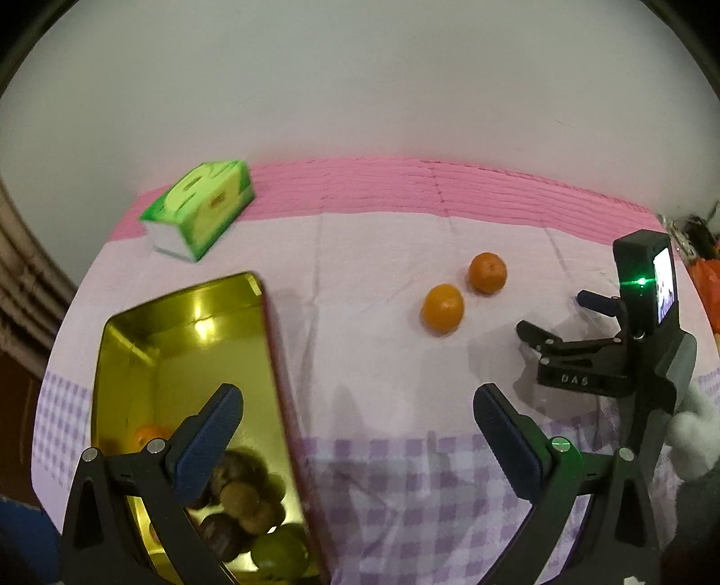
Q1. To pick up the orange @ [443, 307], how wide is it across? Tell me briefly.
A1. Around 3.3 cm, I'd say.

